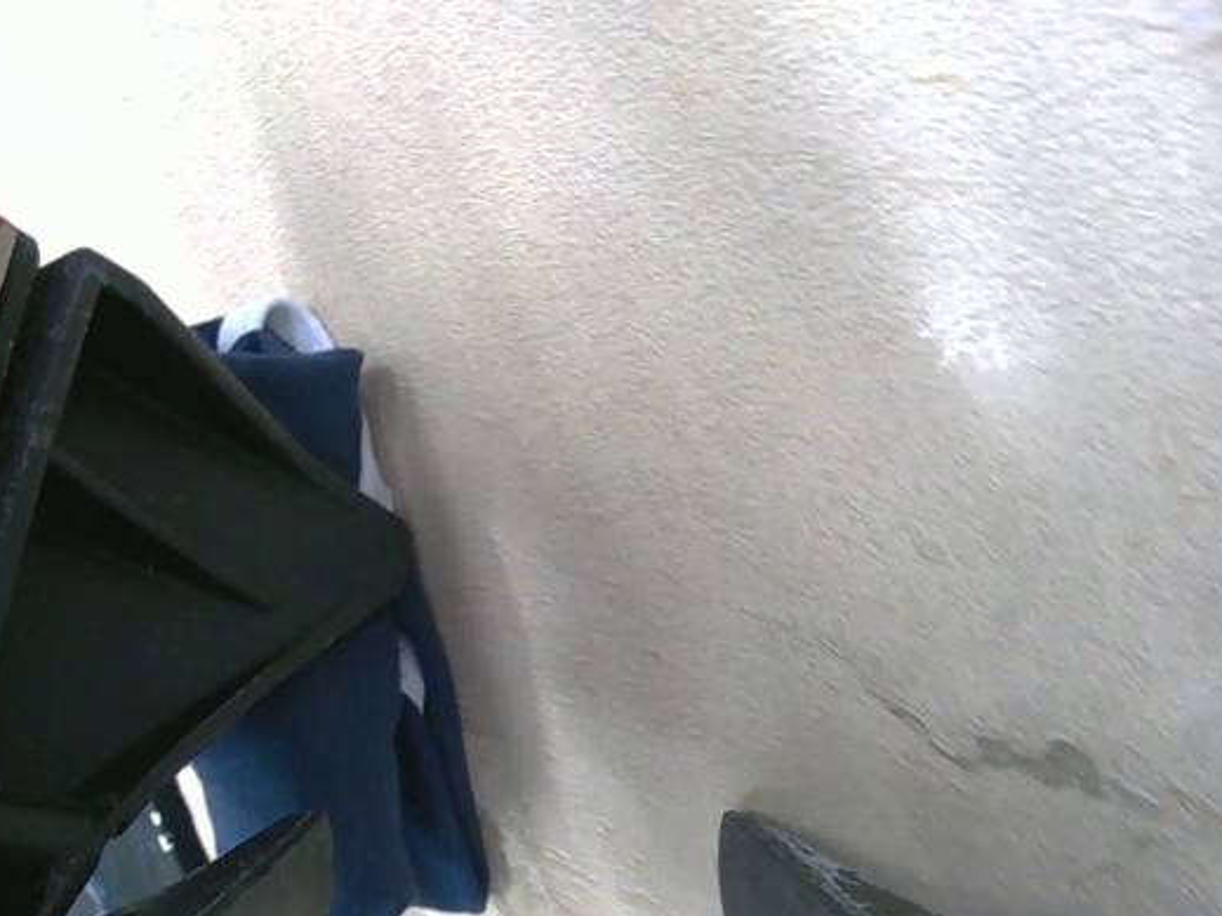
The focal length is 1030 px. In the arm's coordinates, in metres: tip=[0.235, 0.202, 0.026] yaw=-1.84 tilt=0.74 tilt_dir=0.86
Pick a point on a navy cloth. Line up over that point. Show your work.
Navy cloth: at (333, 752)
Spot straight below the gripper: (620, 751)
Gap right in the picture ≈ -0.036 m
Gap up in the picture ≈ 0.000 m
Picture right, in the arm's axes = (cos(yaw), sin(yaw)) = (cos(-1.84), sin(-1.84)) = (-0.266, -0.964)
Picture up, in the arm's axes = (-sin(yaw), cos(yaw)) = (0.964, -0.266)
Move = gap right × picture right + gap up × picture up = -0.036 × (-0.266, -0.964) + 0.000 × (0.964, -0.266) = (0.010, 0.035) m
New position = tip + move = (0.235, 0.202) + (0.010, 0.035) = (0.245, 0.237) m
Distance to move = √(0.010² + 0.035²) = 0.036 m
Already lined up (within 0.02 m)? 0.036 ≥ 0.02, so no
